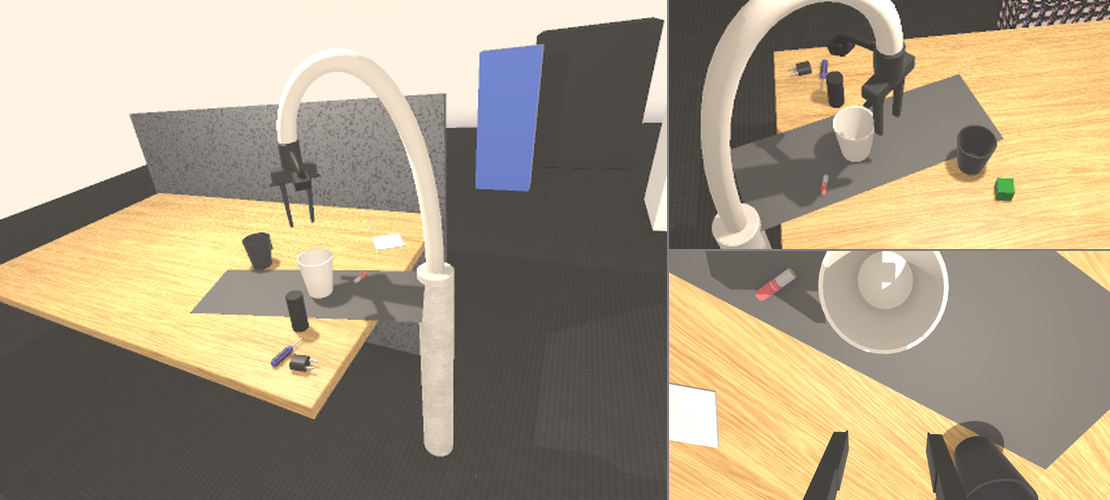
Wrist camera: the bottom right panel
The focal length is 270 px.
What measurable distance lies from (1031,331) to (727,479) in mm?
438

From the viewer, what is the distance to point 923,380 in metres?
0.314

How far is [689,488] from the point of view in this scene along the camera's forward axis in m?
0.383

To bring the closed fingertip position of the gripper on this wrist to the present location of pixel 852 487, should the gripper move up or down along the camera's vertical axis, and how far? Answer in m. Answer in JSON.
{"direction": "down", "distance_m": 0.120}

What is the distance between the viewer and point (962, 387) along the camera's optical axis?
318 mm

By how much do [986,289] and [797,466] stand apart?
325mm

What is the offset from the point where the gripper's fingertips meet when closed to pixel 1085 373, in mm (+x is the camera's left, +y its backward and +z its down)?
(-229, -152, -42)

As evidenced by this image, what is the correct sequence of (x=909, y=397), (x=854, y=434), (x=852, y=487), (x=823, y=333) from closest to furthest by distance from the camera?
1. (x=823, y=333)
2. (x=909, y=397)
3. (x=854, y=434)
4. (x=852, y=487)

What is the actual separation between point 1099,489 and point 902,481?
0.283m

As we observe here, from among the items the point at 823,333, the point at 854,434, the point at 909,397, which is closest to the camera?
the point at 823,333

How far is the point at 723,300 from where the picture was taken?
277 millimetres

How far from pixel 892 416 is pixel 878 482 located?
0.111m

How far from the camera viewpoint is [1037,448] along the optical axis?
35.5cm

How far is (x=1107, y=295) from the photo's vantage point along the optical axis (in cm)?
27.5

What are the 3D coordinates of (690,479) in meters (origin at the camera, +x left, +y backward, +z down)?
(0.280, -0.377, 0.147)

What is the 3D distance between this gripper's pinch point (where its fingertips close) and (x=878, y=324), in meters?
0.117

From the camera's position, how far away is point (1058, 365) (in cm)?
30.7

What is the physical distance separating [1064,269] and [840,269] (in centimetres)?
22.1

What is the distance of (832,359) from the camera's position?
30.4 centimetres

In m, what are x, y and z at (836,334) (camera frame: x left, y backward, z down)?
(0.058, -0.292, -0.045)

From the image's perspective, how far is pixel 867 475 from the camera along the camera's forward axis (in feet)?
1.225

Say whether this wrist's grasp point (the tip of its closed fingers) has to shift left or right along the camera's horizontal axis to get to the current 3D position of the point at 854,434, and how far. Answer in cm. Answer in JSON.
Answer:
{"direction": "left", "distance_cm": 4.4}

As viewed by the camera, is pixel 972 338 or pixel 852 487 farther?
pixel 852 487

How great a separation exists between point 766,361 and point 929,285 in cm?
20.5

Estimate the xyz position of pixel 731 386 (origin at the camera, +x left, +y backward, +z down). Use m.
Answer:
(0.188, -0.318, 0.013)

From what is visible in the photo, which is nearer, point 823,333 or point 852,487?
point 823,333
